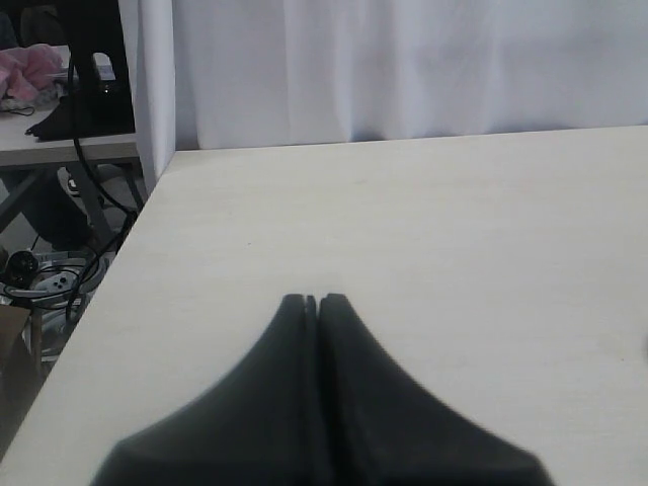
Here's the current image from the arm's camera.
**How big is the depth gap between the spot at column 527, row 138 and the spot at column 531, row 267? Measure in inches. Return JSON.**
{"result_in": 9}

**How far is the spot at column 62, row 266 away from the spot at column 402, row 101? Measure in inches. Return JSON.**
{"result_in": 65}

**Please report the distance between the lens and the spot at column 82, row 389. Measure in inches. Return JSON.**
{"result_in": 15}

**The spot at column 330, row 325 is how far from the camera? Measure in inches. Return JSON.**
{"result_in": 4}

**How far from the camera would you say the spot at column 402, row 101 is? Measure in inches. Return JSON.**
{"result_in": 27}

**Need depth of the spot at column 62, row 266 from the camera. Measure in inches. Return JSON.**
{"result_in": 74}

